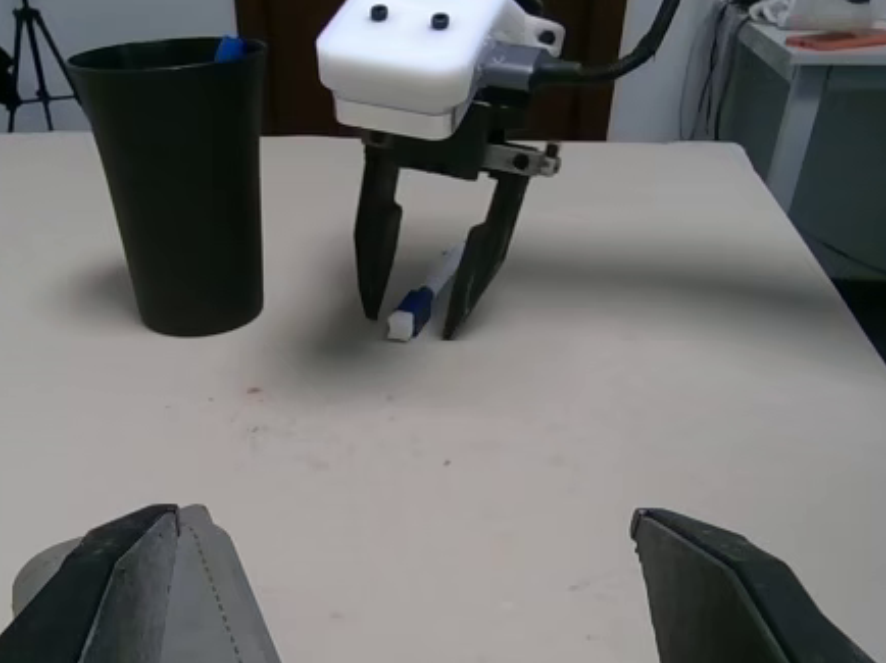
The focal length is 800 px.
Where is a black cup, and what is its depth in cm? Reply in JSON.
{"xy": [172, 111], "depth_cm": 30.4}
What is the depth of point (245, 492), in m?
0.271
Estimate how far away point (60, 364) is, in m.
0.353
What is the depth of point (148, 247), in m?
0.345
